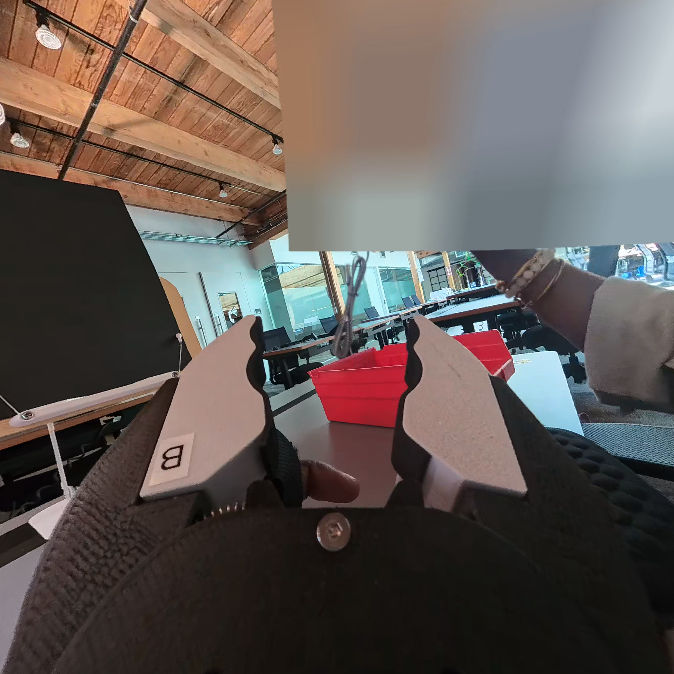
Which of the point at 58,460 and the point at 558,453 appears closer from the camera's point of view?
the point at 558,453

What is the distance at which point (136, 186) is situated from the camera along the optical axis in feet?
13.000

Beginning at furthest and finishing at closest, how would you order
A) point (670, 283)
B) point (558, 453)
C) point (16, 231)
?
point (670, 283) → point (16, 231) → point (558, 453)

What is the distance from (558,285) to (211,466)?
372 mm

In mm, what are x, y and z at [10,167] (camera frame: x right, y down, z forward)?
(-3438, -1781, 2980)

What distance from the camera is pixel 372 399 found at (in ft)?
1.462

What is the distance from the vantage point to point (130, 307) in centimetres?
53.2

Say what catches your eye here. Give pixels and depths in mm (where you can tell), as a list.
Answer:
- thin grey cable (349, 310)
- beige sleeve (627, 339): 233 mm
- red bin (361, 390): 457 mm
- black panel (65, 284): 478 mm
- grey table (350, 449): 406 mm

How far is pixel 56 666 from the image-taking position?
3.8 cm

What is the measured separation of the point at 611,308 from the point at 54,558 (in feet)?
1.198

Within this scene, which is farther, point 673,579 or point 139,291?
point 139,291

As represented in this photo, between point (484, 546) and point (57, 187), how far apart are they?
0.814m

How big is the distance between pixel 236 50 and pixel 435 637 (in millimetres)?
3626

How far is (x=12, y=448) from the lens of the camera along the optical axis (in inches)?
49.44

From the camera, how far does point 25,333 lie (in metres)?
0.416

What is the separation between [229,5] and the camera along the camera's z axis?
7.179ft

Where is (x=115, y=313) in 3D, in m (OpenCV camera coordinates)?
(-0.399, -0.043, 0.509)

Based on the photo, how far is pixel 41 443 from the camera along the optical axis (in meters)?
1.287
